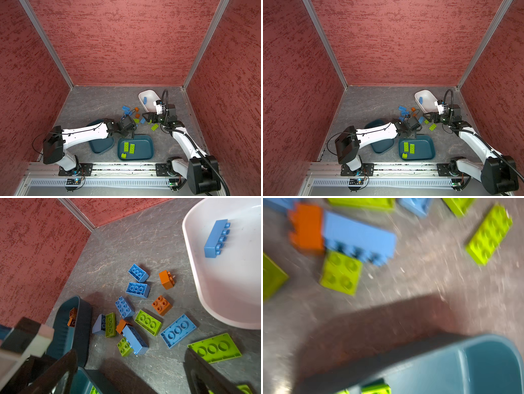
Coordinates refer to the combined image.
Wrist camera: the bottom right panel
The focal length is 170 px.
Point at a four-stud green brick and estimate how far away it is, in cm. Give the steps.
Pixel: (341, 272)
Edges: (323, 266), (359, 278)
Apparent size = √((359 − 323)² + (278 − 266)²) = 38 px
Physical size ≈ 3.4 cm
Depth = focal length × physical size ÷ apparent size = 170 × 3.4 ÷ 38 = 15.2 cm
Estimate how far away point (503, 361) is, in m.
0.176
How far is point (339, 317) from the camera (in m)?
0.182
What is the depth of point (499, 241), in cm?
21.2
